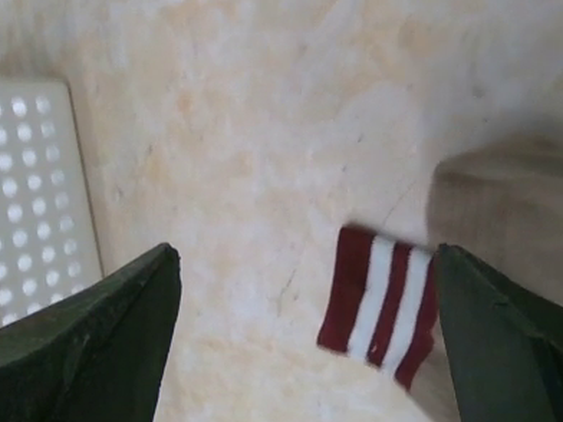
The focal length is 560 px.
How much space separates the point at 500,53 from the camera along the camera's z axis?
218mm

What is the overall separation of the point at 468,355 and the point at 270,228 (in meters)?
0.20

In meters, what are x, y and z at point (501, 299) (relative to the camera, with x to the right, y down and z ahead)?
(0.040, 0.016, 0.101)

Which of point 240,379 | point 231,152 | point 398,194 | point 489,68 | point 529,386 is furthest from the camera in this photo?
point 240,379

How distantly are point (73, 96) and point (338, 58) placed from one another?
192 mm

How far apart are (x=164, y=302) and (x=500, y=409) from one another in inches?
3.00

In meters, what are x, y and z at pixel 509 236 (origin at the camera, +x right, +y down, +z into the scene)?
(0.093, 0.010, 0.225)

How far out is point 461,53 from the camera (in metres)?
0.23

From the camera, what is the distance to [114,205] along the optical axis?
1.210ft

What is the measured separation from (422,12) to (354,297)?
137 mm

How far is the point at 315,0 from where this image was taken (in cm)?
25.8

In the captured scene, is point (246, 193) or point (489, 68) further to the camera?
point (246, 193)

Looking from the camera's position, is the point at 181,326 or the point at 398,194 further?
the point at 181,326

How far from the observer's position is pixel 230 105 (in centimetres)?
29.9

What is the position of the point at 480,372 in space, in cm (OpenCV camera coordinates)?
(3.9, 3.1, 10.8)

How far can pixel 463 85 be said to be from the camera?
0.753 ft

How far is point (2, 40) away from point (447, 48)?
0.31m

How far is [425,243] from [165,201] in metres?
0.16

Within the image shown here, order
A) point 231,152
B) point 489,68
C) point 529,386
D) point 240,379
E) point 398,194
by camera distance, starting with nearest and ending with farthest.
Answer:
1. point 529,386
2. point 489,68
3. point 398,194
4. point 231,152
5. point 240,379

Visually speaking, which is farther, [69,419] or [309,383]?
[309,383]

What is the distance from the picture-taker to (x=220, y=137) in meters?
0.31

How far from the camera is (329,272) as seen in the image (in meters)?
0.29

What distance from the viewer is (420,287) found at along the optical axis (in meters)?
0.25
